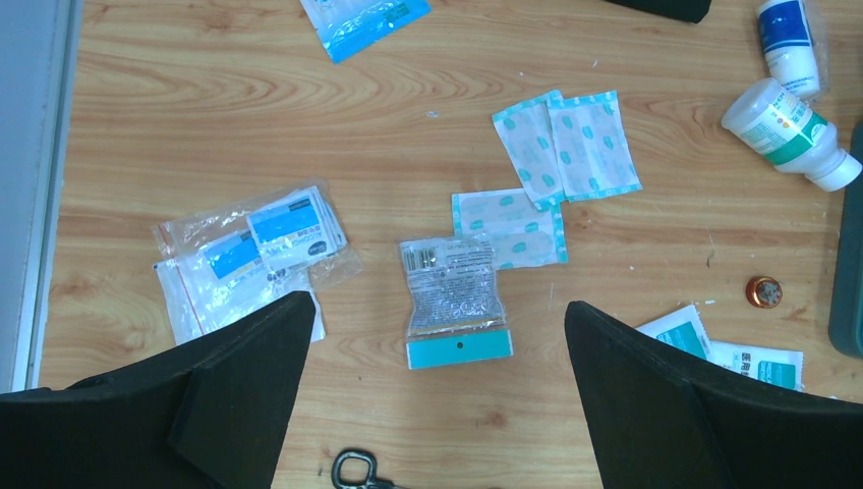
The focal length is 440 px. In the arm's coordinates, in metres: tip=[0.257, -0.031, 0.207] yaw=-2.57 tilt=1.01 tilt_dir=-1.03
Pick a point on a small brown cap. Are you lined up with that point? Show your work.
Small brown cap: at (762, 287)
Going straight down, the gripper lands at: (428, 307)
Error right in the image ≈ 0.270 m
Error up in the image ≈ 0.021 m
Image right, in the arm's axes = (cos(yaw), sin(yaw)) = (cos(-2.57), sin(-2.57)) = (-0.841, -0.541)
Image up, in the arm's axes = (-sin(yaw), cos(yaw)) = (0.541, -0.841)
Move = error right * image right + error up * image up = 0.270 * (-0.841, -0.541) + 0.021 * (0.541, -0.841) = (-0.216, -0.164) m
Goal = tip + move = (0.257, -0.031) + (-0.216, -0.164) = (0.041, -0.195) m
Distance to move = sqrt((-0.216)^2 + (-0.164)^2) = 0.271 m
Lined up (within 0.02 m)? 0.271 >= 0.02, so no
